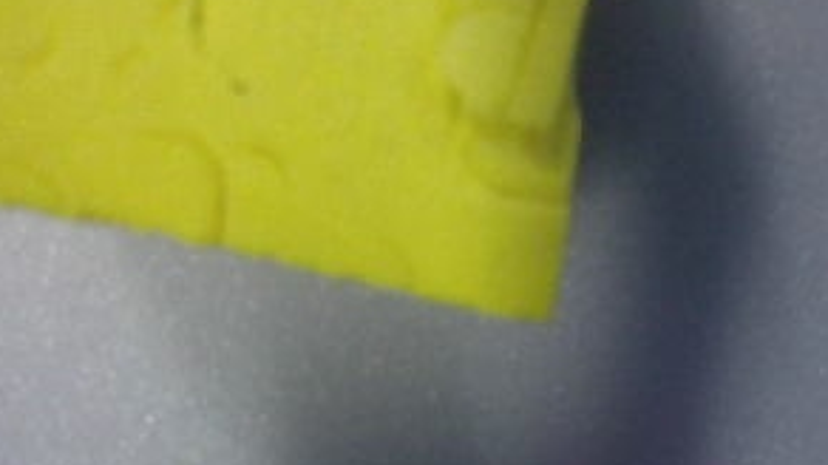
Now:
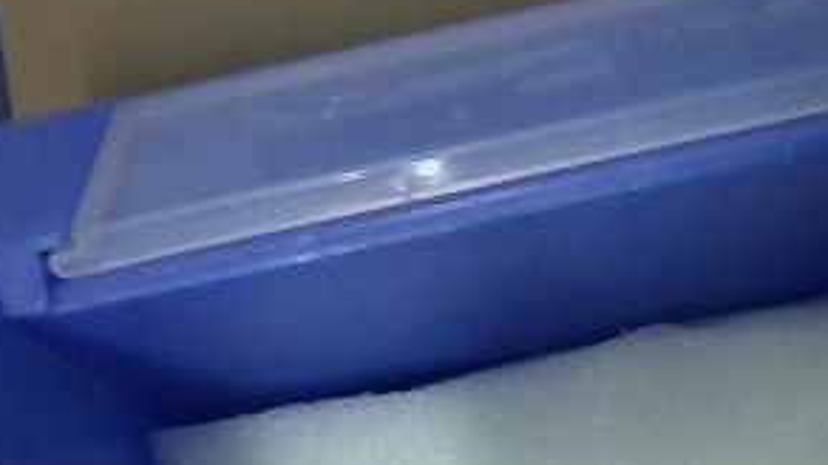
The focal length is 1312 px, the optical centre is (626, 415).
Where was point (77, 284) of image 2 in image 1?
out of view
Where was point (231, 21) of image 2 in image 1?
out of view
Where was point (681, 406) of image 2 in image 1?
out of view
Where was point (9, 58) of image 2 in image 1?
out of view
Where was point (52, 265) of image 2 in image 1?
out of view
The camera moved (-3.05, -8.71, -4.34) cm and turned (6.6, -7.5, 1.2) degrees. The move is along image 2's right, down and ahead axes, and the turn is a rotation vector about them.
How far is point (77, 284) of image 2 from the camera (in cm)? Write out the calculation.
In image 1: out of view, so can't triangulate
Depth: about 17.8 cm
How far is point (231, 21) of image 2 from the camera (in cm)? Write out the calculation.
In image 1: out of view, so can't triangulate
Depth: about 24.0 cm
